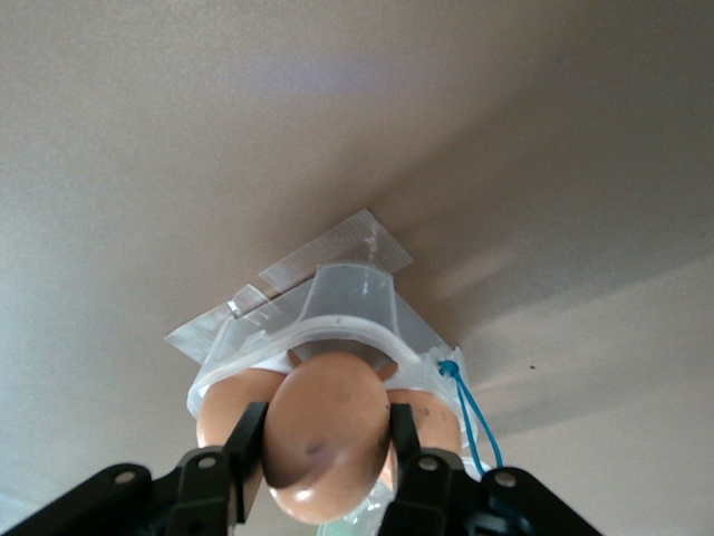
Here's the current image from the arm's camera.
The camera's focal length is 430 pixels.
Between pixel (275, 297) and pixel (428, 246), which is nearer the lens?
Checking pixel (428, 246) against pixel (275, 297), the one with less depth is pixel (428, 246).

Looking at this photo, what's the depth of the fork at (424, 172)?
I can't spot any fork.

Find an egg. Give the pixel, then the depth in centimeters.
(330, 431), 12.5 cm

